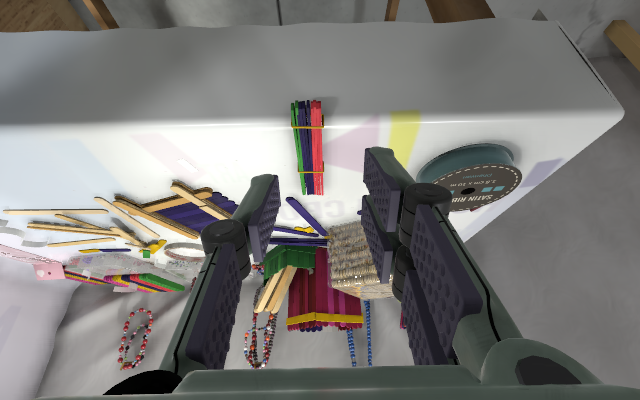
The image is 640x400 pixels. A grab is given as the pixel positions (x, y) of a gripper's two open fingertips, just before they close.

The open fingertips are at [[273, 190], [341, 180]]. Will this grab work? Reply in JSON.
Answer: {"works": false, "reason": "off_balance"}

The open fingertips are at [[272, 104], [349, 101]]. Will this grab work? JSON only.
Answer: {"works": false, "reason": "off_balance"}

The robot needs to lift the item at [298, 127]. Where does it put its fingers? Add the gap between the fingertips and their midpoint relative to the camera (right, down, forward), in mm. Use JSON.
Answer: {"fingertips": [[285, 153], [335, 152]], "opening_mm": 42, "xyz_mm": [-8, -38, 227]}

